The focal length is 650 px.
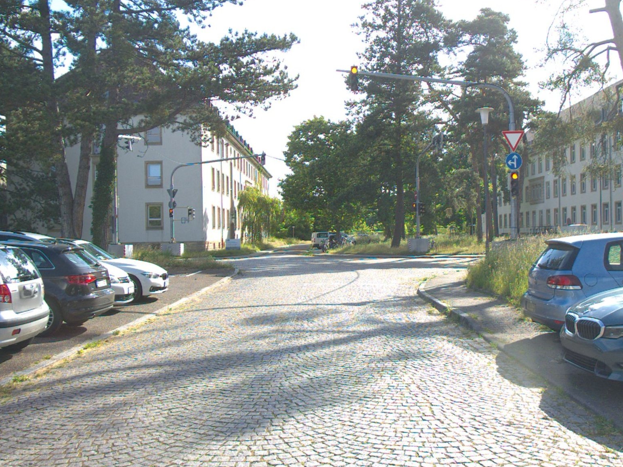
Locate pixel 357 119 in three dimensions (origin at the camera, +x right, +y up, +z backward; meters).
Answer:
(3.77, 8.91, -53.47)

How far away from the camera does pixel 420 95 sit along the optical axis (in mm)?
46898

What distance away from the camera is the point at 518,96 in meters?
45.3

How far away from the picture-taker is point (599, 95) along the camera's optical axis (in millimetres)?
27684

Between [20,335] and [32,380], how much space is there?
67 cm

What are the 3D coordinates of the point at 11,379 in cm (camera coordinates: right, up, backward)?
(-348, -161, -772)

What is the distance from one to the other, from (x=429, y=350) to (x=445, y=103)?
39674mm

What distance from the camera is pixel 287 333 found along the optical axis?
33.9 feet

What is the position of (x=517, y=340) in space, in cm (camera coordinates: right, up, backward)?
(305, -151, -951)

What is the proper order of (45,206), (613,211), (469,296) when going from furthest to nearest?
(613,211) → (45,206) → (469,296)

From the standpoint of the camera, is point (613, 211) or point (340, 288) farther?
point (613, 211)

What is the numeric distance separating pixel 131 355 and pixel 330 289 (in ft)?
31.7

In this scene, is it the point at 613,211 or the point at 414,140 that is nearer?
the point at 414,140

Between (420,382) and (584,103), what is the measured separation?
2499cm

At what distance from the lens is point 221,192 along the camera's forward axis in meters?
66.6

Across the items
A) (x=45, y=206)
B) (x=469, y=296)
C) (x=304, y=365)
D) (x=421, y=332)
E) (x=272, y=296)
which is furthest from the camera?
(x=45, y=206)

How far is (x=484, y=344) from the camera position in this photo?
30.6ft

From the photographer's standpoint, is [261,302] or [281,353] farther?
[261,302]

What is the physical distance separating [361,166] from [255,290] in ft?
115

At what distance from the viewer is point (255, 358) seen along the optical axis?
8.33 m

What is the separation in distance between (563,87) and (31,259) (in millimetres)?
22460

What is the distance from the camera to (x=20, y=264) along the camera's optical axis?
29.6 ft

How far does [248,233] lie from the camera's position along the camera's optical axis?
75.7 metres
